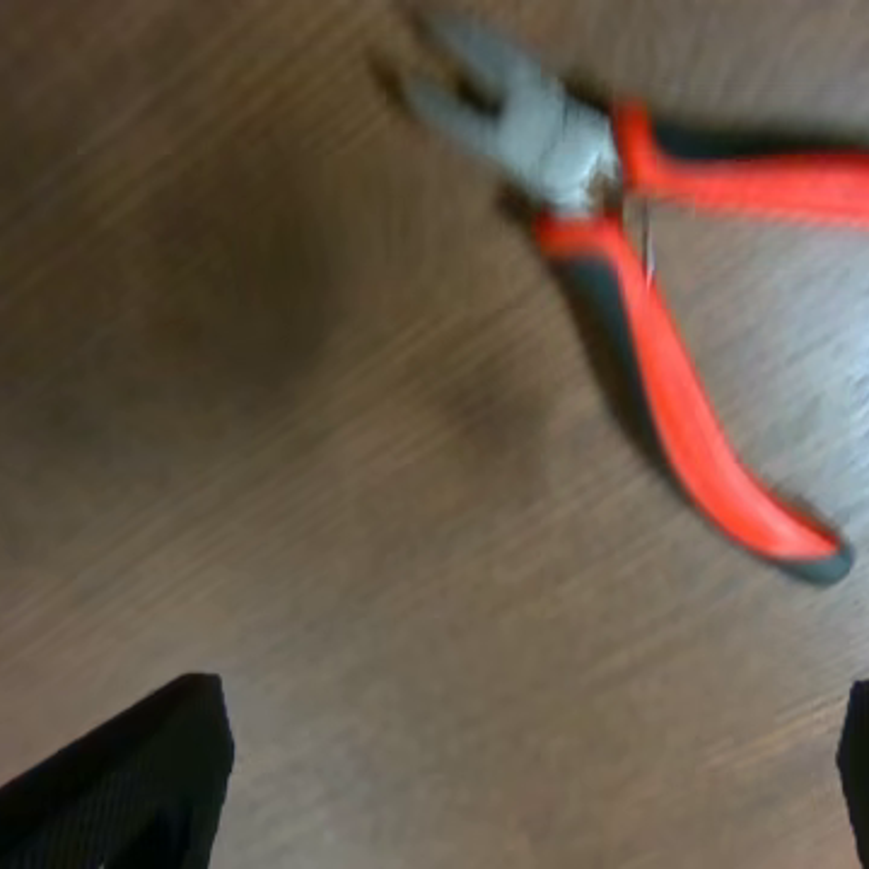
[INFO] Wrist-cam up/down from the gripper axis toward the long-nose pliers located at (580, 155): Up.
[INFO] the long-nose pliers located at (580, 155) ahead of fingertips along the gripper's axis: 5.2 cm.
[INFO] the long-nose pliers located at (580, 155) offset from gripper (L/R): Right: 0.7 cm.
